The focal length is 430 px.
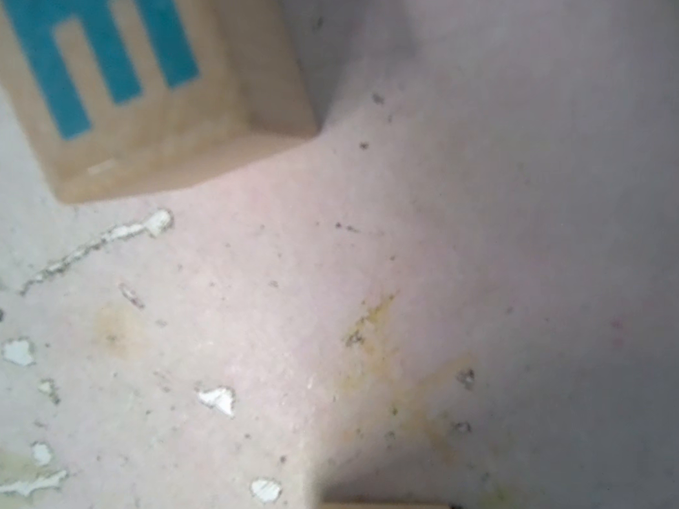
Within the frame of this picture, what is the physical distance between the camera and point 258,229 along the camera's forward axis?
85 millimetres

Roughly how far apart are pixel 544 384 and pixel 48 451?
4.55 inches

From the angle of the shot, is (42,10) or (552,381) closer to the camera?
(42,10)

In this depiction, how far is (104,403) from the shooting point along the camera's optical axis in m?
0.10

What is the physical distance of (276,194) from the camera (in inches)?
3.27

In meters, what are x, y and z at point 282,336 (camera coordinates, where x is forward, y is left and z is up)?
(0.089, 0.011, -0.016)

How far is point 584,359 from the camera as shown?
0.255ft

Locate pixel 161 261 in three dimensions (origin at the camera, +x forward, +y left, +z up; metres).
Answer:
(0.091, 0.036, -0.002)

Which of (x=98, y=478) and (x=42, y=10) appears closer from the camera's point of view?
(x=42, y=10)

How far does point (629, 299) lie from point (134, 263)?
9.5 cm

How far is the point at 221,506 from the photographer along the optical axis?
0.10 metres

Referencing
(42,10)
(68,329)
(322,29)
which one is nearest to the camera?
(42,10)

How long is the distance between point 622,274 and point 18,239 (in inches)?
4.68

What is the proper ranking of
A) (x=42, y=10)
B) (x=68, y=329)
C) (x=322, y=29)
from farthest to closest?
(x=68, y=329) > (x=322, y=29) > (x=42, y=10)

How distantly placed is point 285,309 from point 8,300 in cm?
6.3

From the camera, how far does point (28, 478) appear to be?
0.11 meters

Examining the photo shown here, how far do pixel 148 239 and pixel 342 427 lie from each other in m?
0.05

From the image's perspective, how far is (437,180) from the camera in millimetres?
77

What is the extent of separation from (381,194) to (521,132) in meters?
0.03

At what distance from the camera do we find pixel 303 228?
0.08 meters

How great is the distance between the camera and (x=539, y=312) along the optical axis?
0.255 ft

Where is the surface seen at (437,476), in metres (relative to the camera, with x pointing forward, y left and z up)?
(0.088, -0.021, -0.044)
